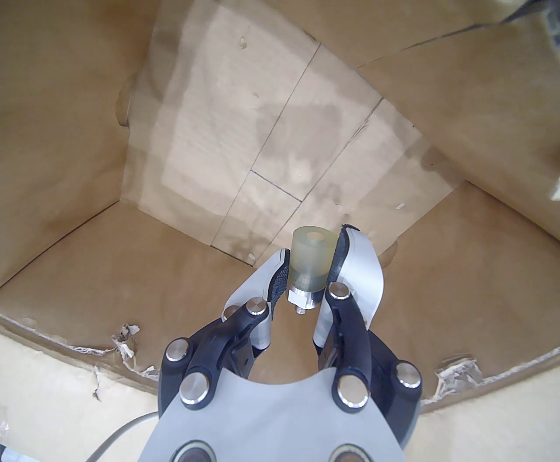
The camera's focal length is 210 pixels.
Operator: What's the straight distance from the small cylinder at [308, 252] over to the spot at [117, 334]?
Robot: approx 155 millimeters
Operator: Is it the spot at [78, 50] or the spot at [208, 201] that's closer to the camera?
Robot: The spot at [78, 50] is in front.
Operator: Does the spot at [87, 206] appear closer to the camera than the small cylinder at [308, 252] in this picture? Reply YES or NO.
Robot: NO.
